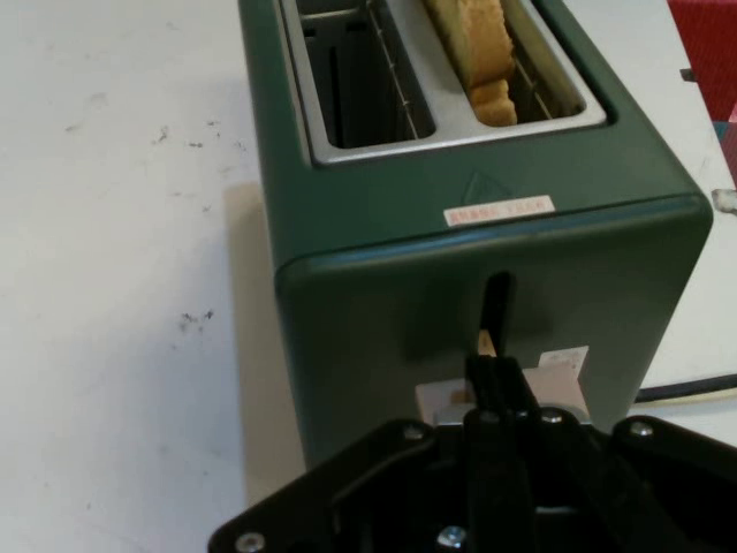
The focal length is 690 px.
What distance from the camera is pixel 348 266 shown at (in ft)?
0.618

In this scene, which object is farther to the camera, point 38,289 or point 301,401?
point 38,289

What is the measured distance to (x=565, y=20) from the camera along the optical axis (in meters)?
0.259

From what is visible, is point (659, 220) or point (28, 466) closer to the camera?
point (659, 220)

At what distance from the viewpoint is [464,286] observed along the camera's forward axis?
0.651 feet

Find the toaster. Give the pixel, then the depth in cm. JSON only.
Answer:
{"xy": [380, 278], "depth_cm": 19.1}

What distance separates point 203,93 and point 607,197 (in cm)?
38.8

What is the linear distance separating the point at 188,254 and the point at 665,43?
38.8 centimetres

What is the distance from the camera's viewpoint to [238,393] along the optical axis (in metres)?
0.349

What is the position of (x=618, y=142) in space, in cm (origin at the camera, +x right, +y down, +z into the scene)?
(7.5, -4.0, 21.2)

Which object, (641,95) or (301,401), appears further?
(641,95)

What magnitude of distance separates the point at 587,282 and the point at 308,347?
0.085 metres

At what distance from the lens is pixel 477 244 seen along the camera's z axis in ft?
0.625

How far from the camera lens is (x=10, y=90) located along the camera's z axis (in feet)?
1.738

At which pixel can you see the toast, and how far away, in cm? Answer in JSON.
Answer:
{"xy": [478, 52], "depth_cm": 22.5}

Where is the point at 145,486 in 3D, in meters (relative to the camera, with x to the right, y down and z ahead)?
(-0.102, 0.096, 0.320)

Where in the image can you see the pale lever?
(446, 400)

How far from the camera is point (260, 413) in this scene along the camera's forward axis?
34.2 cm

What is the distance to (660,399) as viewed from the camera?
1.096ft

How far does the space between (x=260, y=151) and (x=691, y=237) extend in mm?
134
